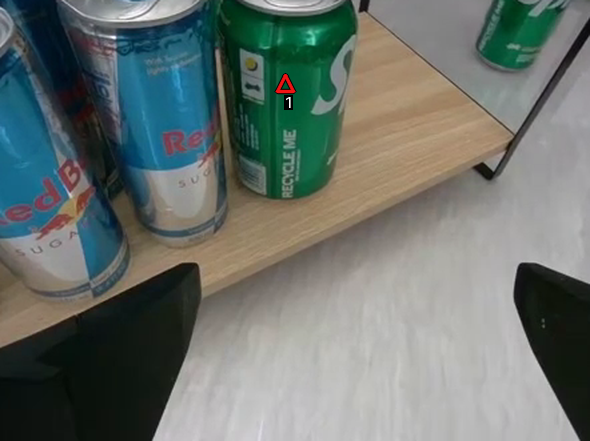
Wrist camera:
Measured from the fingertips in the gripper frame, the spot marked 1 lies 2.3 centimetres left, 4.1 centimetres up and 10.2 centimetres forward.
